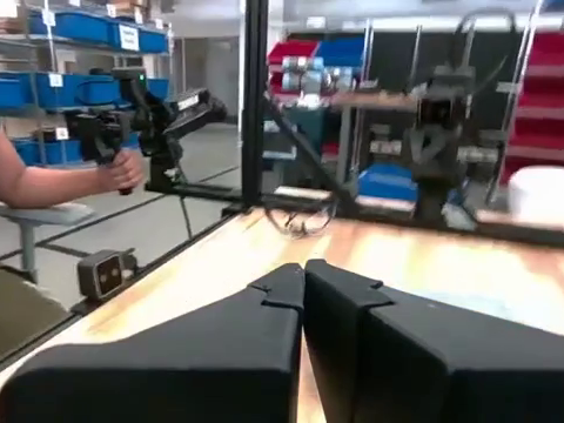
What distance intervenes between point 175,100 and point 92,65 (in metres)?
3.493

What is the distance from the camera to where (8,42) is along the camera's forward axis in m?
2.929

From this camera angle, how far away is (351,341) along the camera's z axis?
6.8cm

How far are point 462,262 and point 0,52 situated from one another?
3.736 meters

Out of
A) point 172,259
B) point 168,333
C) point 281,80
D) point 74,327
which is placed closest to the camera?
point 168,333

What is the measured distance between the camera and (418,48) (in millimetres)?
4139

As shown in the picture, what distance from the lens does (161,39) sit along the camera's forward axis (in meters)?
4.137

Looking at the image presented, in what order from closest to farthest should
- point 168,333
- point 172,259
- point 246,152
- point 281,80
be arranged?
point 168,333, point 172,259, point 246,152, point 281,80

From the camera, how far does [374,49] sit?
4.259 meters

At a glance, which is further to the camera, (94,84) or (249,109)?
(94,84)

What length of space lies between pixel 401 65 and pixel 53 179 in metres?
4.186

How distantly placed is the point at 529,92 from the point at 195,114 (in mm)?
3288

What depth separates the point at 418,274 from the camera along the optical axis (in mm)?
545

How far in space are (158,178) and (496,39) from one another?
3874 mm

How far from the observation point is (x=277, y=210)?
0.789 meters

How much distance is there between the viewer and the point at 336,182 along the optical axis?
0.771 m

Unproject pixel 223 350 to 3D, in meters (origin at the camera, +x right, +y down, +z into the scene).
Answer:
(-0.007, 0.016, 0.042)

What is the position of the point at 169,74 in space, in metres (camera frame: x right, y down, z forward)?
(-1.329, -1.618, 4.418)

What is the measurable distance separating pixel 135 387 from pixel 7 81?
3.718m

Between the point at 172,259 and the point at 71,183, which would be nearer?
the point at 172,259

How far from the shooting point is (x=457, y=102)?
0.527 meters

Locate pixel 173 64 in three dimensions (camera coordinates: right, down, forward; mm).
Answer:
(-1280, -1733, 4393)

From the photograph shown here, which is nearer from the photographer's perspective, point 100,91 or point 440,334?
point 440,334
